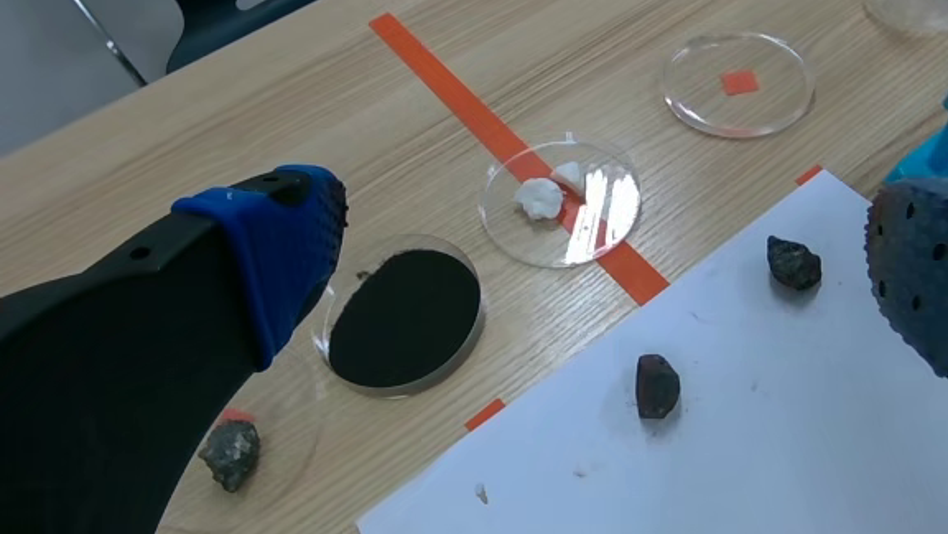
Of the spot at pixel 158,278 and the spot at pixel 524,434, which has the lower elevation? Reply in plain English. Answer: It's the spot at pixel 524,434.
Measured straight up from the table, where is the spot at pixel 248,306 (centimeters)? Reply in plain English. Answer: Its height is 20.9 cm.
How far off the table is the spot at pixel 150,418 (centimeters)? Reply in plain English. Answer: Its height is 21.7 cm.
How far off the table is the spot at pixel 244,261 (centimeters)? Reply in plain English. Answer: Its height is 21.5 cm.
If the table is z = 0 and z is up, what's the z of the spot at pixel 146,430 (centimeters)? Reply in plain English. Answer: It's 21.7 cm up.
